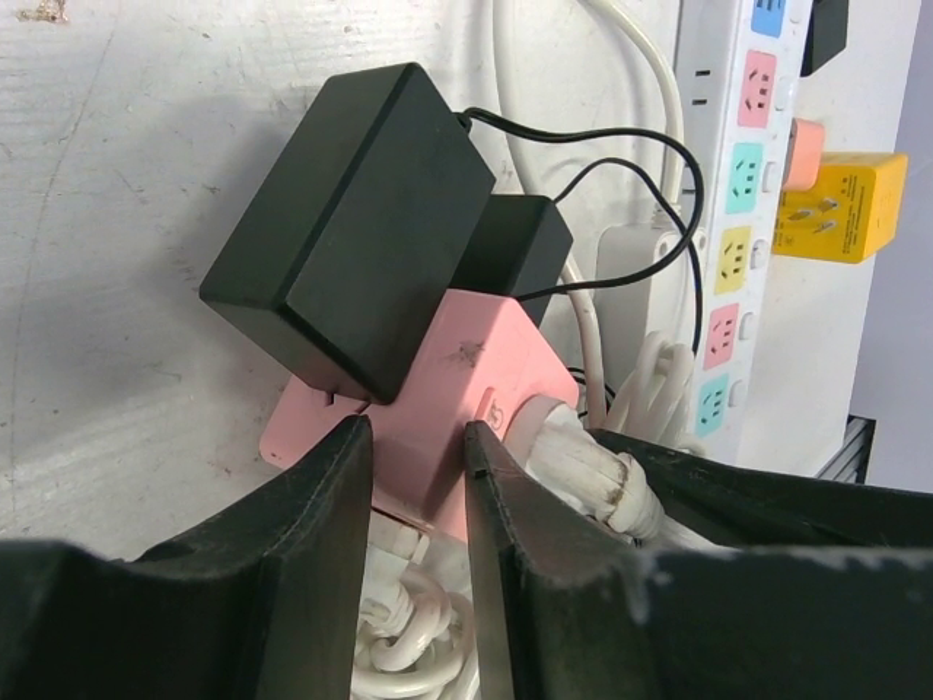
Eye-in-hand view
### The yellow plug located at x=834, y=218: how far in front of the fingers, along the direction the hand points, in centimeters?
Approx. 24.2 centimeters.

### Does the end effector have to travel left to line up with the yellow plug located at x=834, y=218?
no

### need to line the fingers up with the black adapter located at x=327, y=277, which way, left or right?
For the black adapter located at x=327, y=277, it's left.

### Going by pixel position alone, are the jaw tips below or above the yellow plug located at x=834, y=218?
The jaw tips appear below the yellow plug located at x=834, y=218 in the shot.

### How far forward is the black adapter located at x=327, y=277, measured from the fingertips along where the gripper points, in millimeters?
About 17 millimeters, forward only.

